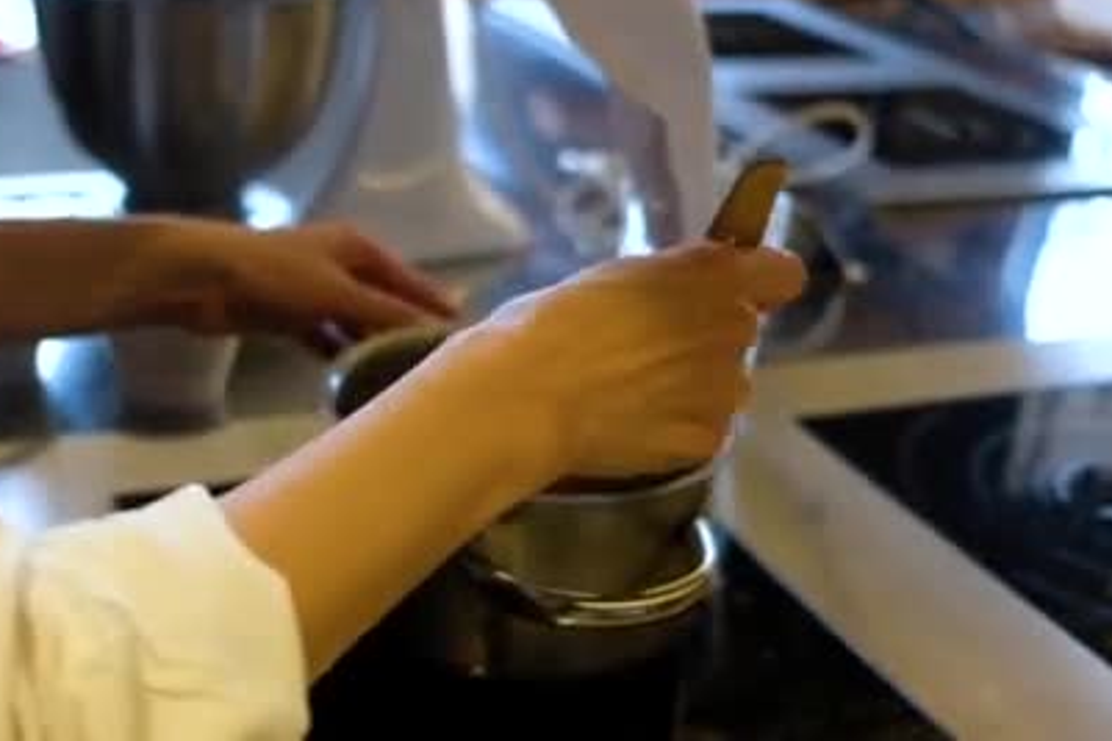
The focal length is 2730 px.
how much further back is the stainless steel mixer bowl at (187, 65) compared to the surface at (686, 431)
Tell me briefly. Something like 0.35 m.
The surface at (683, 528) is how far from the camera? Tell me briefly. 1.42 m, roughly.
How much distance separates the camera from the surface at (916, 478)? Tell me briefly. Around 1.71 m.
Along the viewing direction, how far away is the surface at (1080, 370)? Tell me briefly. I'd estimate 1.89 m.
What is the distance between the stainless steel mixer bowl at (187, 65) and the surface at (916, 478), measured point to point? Tell me briefly. ~0.53 m
Q: distance between the surface at (683, 528) and the surface at (686, 431)? Tell me briefly. Just about 0.05 m.
